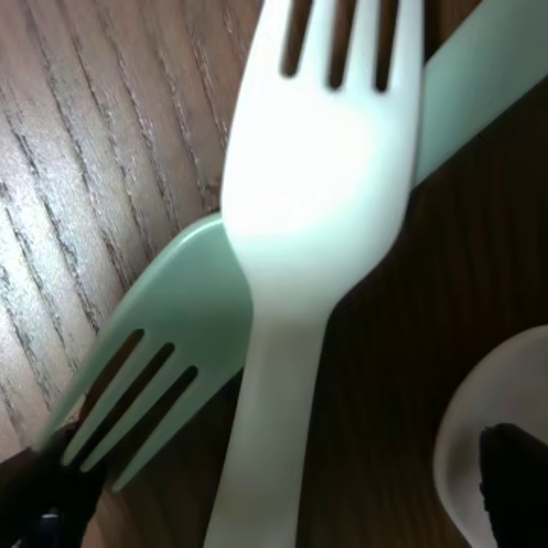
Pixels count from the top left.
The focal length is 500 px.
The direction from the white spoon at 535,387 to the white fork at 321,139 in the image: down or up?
up

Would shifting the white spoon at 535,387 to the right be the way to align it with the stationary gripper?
no

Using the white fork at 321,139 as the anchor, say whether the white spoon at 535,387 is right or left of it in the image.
right

